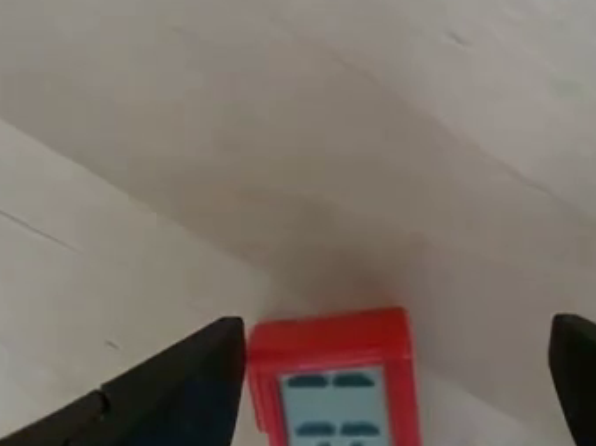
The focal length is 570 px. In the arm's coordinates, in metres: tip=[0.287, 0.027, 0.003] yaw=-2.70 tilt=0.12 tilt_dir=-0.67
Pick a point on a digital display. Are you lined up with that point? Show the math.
Digital display: pixel (336, 408)
Where the gripper would land: (405, 334)
Error right in the picture ≈ -0.013 m
Error up in the picture ≈ -0.015 m
Picture right, in the arm's axes = (cos(yaw), sin(yaw)) = (cos(-2.70), sin(-2.70)) = (-0.904, -0.427)
Picture up, in the arm's axes = (-sin(yaw), cos(yaw)) = (0.427, -0.904)
Move = error right × picture right + error up × picture up = -0.013 × (-0.904, -0.427) + (-0.015) × (0.427, -0.904) = (0.005, 0.019) m
Target = tip + move = (0.287, 0.027) + (0.005, 0.019) = (0.292, 0.046) m
Distance to move = √(0.005² + 0.019²) = 0.01965 m
Lined up (within 0.02 m)? 0.01965 < 0.02, so yes
